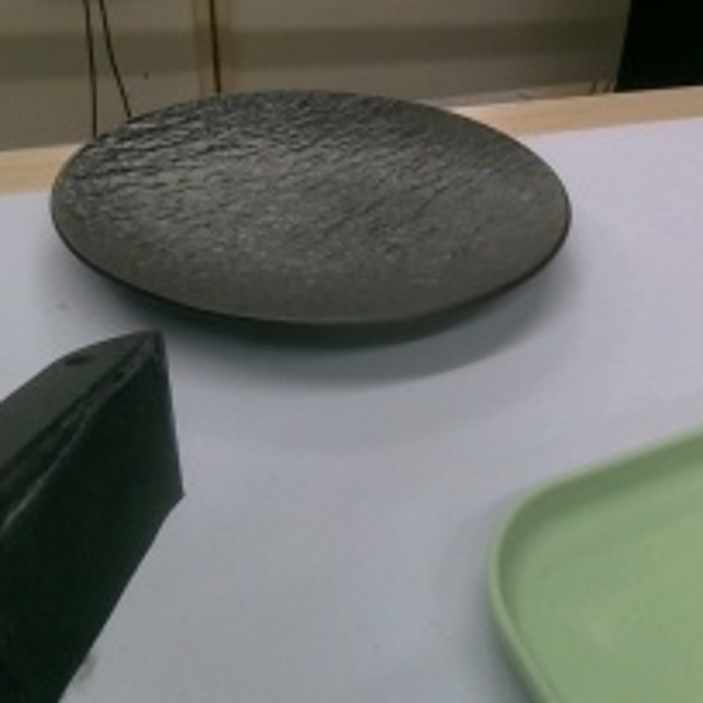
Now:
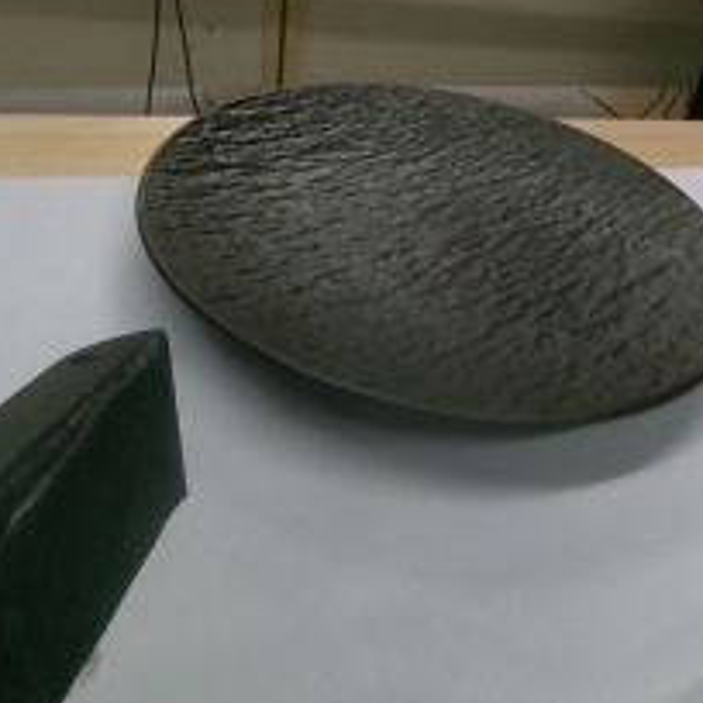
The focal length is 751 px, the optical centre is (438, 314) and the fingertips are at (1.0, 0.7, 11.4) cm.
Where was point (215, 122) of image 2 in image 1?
[118, 136]
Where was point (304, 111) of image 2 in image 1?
[199, 120]
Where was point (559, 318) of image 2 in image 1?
[415, 256]
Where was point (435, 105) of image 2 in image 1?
[316, 103]
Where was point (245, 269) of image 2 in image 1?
[146, 243]
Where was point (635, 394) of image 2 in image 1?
[462, 298]
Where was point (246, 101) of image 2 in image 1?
[145, 116]
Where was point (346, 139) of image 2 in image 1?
[238, 139]
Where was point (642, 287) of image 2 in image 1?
[489, 225]
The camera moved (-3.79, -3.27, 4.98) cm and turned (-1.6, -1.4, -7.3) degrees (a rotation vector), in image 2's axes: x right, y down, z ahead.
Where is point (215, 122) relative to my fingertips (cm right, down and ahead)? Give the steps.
Match in image 1: (118, 136)
Lens distortion: small
Corrected for the turn = (118, 136) rotated by (1.6, 1.4, 7.3) degrees = (163, 77)
Disparity in x = 163 − 215 = -52 px
Pixels from centre = 163 − 438 = -275 px
Depth = (focal length × move right − pixels from centre × move ahead) ÷ disparity = (751 × (-3.79) − (-275) × 4.98) ÷ (-52) = (-2846.29 − (-1369.5)) ÷ (-52) = -1476.79 ÷ (-52) = 28.4 cm
Right of the camera = (x − centre x) × depth ÷ focal length = (215 − 438) × 28.4 ÷ 751 = -8.4 cm
Down from the camera = (y − centre y) × depth ÷ focal length = (122 − 314) × 28.4 ÷ 751 = -7.3 cm
Offset = (right, down, depth) − fingertips = (-8.4, -7.3, 28.4) − (1.0, 0.7, 11.4) = (-9.4, -8.0, 17.0) cm
If I closed now, would that point be between the fingertips? no
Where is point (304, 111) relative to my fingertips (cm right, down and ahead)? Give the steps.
Match in image 1: (199, 120)
Lens distortion: small
Corrected for the turn = (199, 120) rotated by (1.6, 1.4, 7.3) degrees = (245, 71)
Disparity in x = 245 − 304 = -59 px
Pixels from centre = 245 − 438 = -193 px
Depth = (focal length × move right − pixels from centre × move ahead) ÷ disparity = (751 × (-3.79) − (-193) × 4.98) ÷ (-59) = (-2846.29 − (-961.14)) ÷ (-59) = -1885.15 ÷ (-59) = 32.0 cm
Right of the camera = (x − centre x) × depth ÷ focal length = (304 − 438) × 32.0 ÷ 751 = -5.7 cm
Down from the camera = (y − centre y) × depth ÷ focal length = (111 − 314) × 32.0 ÷ 751 = -8.6 cm
Offset = (right, down, depth) − fingertips = (-5.7, -8.6, 32.0) − (1.0, 0.7, 11.4) = (-6.7, -9.3, 20.6) cm
If I closed now, would that point be between the fingertips? no
